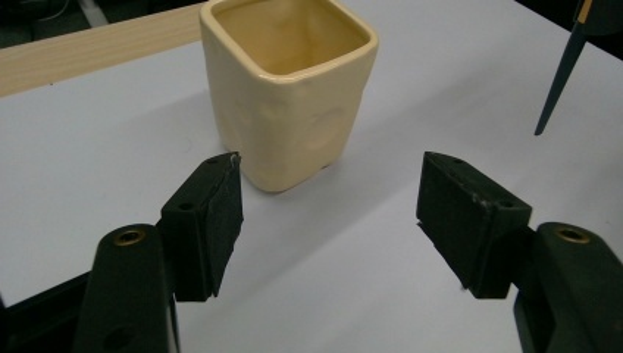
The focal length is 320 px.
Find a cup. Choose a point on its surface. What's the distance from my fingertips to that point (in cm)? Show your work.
Where the fingertips would meet: at (325, 162), depth: about 10.8 cm
Cup: at (291, 47), depth: about 23.8 cm
Forward = object depth - fingertip depth = 23.8 - 10.8 = 13.0 cm
Right of the fingertips: about -2.0 cm
Down from the fingertips: about -9.2 cm
Total distance = sqrt(forward^2 + right^2 + down^2) = sqrt(13.0^2 + (-2.0)^2 + (-9.2)^2) = 16.1 cm
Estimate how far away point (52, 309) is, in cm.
6.3
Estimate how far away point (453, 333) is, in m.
0.204
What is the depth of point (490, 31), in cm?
42.2
